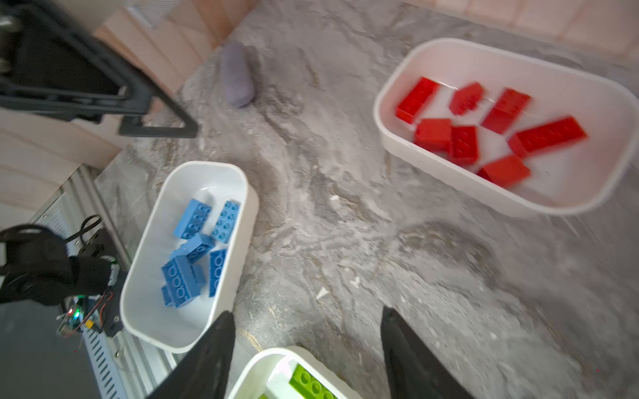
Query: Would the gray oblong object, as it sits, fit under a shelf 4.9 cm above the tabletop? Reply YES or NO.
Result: YES
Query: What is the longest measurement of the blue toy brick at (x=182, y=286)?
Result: 6.6 cm
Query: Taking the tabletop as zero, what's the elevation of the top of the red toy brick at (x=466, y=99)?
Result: 3.3 cm
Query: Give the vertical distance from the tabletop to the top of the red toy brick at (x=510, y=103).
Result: 4.1 cm
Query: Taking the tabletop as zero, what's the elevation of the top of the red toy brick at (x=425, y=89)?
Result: 2.5 cm
